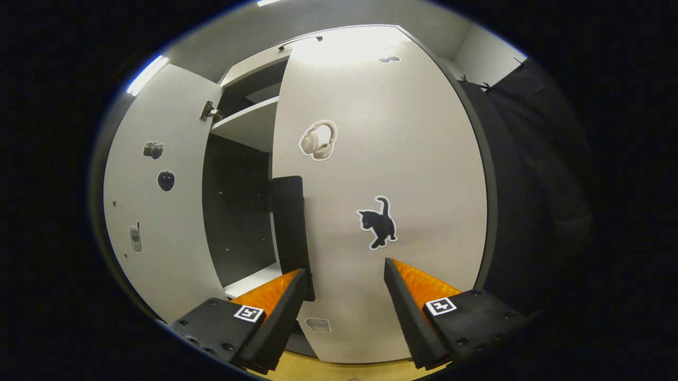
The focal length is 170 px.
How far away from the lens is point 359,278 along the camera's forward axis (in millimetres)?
176

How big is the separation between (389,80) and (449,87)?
9.4 cm

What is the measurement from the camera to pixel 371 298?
17.3 cm

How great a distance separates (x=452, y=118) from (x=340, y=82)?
16.0 cm

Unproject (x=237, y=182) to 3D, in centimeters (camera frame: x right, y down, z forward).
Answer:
(-26.4, -3.5, 37.9)

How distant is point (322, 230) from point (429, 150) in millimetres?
159

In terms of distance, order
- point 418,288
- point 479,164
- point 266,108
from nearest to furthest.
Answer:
point 418,288 < point 479,164 < point 266,108

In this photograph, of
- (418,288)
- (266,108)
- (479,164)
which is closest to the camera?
(418,288)

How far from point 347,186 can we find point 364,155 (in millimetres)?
43

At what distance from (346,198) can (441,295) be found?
0.140 m

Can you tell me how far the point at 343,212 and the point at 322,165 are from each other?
6.4cm

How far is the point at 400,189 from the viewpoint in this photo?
6.75 inches

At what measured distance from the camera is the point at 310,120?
0.193 m

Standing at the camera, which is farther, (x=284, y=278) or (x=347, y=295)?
(x=347, y=295)

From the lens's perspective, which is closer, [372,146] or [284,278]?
[284,278]

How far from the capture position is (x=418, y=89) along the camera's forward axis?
0.544 feet

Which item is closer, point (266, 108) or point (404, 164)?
point (404, 164)

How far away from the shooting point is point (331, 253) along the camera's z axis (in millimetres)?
184

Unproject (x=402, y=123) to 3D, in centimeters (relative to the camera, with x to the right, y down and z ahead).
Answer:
(7.3, -9.4, 17.1)

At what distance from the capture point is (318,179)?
18.9 cm

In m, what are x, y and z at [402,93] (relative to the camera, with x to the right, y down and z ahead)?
(0.080, -0.148, 0.170)

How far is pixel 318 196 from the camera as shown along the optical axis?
0.621 feet

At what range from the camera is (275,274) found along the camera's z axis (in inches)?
15.61
